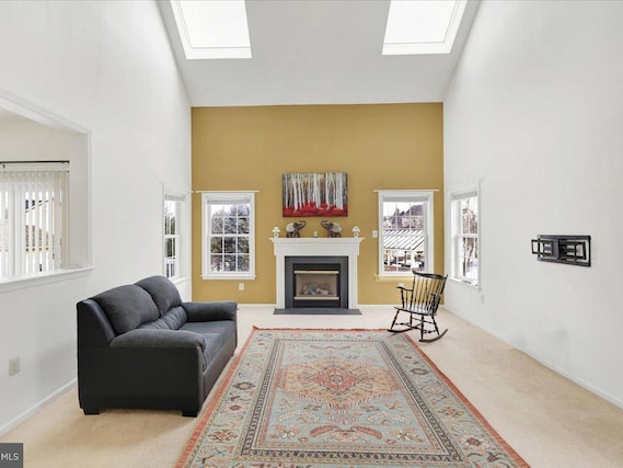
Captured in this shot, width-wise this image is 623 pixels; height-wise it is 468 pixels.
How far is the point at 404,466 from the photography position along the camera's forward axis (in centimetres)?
228

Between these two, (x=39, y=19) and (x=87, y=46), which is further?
(x=87, y=46)

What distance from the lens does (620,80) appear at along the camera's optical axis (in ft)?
10.2

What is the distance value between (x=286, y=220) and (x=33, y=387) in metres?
4.55

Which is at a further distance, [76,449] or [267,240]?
[267,240]

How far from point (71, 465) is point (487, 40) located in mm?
6138

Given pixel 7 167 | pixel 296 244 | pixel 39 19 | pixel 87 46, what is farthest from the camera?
pixel 296 244

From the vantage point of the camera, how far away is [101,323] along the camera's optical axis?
9.35ft

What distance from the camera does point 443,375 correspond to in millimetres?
3709

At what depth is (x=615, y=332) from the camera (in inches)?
124

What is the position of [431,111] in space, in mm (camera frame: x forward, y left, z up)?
(6920, -2057, 2100)

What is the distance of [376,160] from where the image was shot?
22.7ft

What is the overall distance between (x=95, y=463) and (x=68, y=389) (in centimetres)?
131

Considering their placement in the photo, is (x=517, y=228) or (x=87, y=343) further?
(x=517, y=228)

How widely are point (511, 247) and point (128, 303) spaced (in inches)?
161

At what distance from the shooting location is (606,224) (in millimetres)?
3245

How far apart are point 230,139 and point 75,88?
3581mm

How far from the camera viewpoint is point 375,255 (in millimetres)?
6937

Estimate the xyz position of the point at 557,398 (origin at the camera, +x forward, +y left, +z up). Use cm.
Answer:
(326, -196, -131)

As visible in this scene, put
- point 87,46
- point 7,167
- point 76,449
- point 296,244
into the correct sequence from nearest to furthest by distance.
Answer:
1. point 76,449
2. point 87,46
3. point 7,167
4. point 296,244

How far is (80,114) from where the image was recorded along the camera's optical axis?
3.46 meters

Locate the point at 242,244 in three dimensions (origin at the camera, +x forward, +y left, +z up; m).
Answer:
(7.02, 1.22, -0.19)

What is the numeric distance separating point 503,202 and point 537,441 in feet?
9.74
